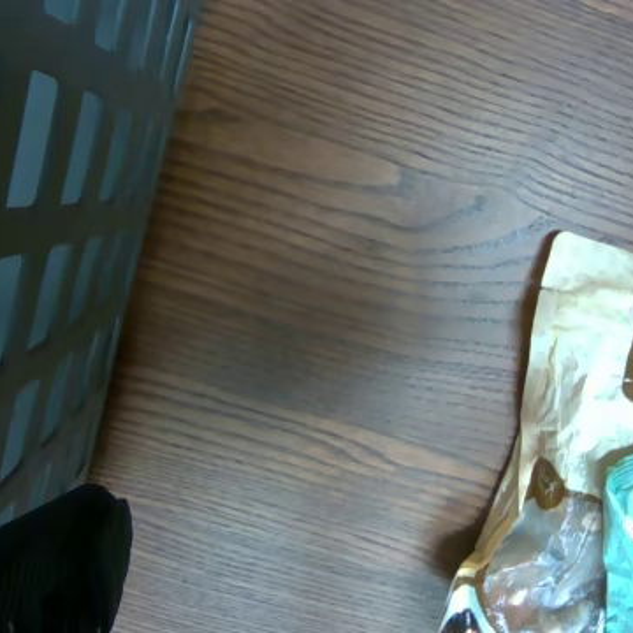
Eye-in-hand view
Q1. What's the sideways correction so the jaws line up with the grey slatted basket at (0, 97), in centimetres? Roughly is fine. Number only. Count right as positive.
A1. -8

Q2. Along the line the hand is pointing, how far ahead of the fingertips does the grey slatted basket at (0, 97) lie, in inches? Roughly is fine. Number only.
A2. 2

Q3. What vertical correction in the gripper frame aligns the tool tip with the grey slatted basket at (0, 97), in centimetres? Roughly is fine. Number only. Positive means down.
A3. -6

